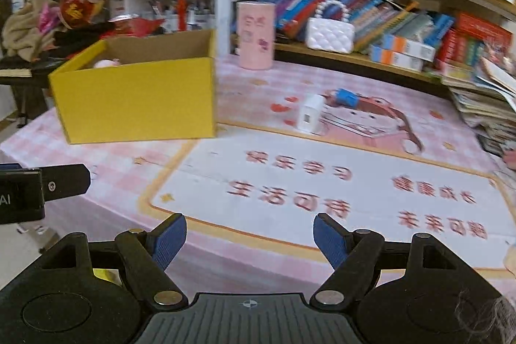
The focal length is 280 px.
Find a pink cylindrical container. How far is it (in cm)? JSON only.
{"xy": [255, 35], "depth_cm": 58.6}
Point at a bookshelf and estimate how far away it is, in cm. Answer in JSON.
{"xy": [356, 60], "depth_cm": 65.4}
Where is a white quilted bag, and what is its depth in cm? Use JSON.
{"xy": [329, 35], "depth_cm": 64.8}
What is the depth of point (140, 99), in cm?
33.8
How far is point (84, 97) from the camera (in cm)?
32.3
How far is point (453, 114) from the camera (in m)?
0.513
